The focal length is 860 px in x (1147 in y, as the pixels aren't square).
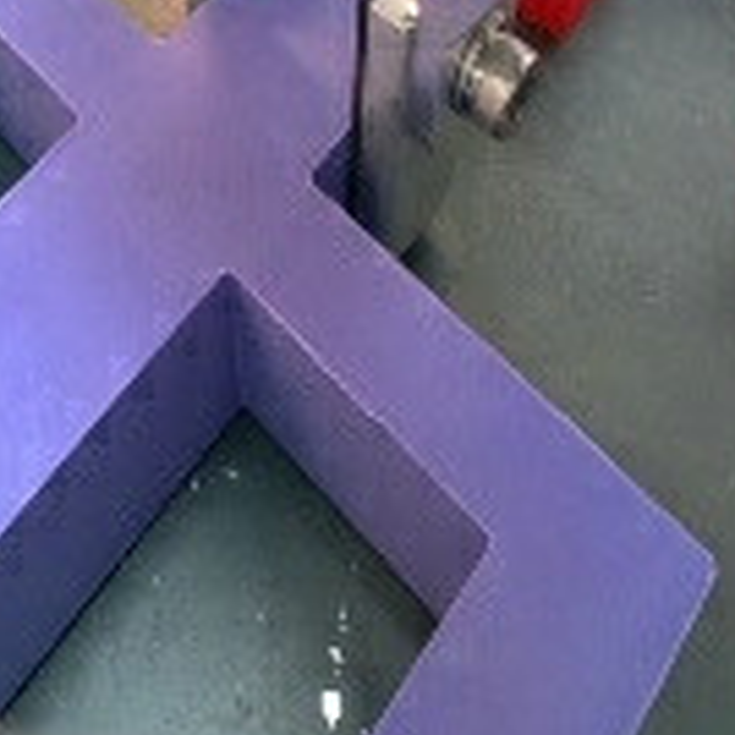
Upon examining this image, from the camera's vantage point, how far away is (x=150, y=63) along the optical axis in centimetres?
13.6

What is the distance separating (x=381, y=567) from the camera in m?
0.132

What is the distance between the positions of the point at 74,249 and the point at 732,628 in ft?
0.341

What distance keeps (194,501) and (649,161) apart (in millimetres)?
95

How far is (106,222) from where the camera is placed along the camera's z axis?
0.123m

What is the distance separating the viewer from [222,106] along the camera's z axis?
0.436 ft

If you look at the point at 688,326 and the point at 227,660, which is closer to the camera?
the point at 227,660

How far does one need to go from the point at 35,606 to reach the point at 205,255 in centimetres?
4.5

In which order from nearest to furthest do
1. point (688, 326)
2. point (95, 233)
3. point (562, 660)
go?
point (562, 660)
point (95, 233)
point (688, 326)

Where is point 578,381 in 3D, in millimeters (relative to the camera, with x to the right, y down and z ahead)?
(34, 1, 145)

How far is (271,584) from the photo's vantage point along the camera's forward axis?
129mm

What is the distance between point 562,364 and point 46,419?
8.3 centimetres

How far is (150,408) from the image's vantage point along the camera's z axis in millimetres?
120

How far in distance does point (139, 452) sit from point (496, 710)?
5.7cm

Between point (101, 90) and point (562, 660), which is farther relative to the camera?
point (101, 90)

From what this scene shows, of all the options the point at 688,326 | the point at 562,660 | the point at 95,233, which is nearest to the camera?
the point at 562,660

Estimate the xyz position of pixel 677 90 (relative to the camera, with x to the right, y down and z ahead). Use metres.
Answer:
(0.059, -0.040, 0.169)

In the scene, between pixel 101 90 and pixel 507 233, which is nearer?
pixel 101 90

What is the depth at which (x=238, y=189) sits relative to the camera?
0.126 meters

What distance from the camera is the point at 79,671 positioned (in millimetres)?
123

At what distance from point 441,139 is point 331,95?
0.71 inches

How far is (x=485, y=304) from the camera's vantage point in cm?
14.9

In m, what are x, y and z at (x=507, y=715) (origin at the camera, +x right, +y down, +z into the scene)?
(0.015, 0.029, 0.098)
